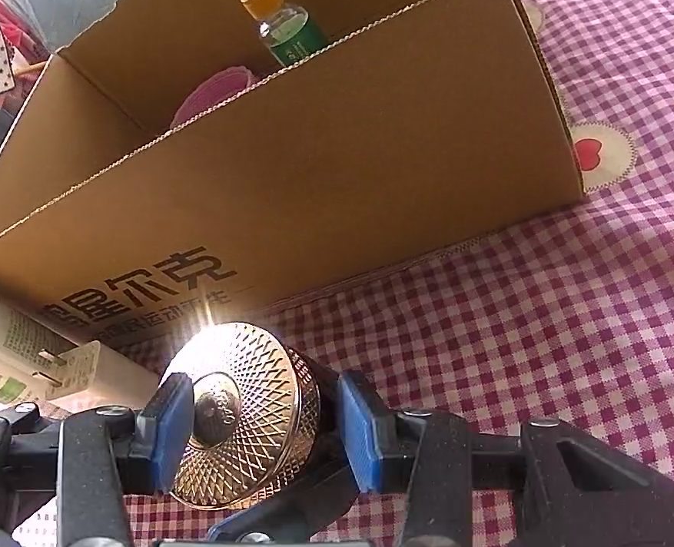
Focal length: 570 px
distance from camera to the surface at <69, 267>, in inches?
It's 9.6 inches away.
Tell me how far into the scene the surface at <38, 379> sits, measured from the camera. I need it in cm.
25.7 centimetres or so.
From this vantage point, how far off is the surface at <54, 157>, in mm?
About 338 millimetres from the camera.
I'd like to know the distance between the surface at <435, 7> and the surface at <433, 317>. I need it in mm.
approx 117 millimetres
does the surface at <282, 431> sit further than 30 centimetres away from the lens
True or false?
False
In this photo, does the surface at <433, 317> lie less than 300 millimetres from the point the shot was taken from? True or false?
True
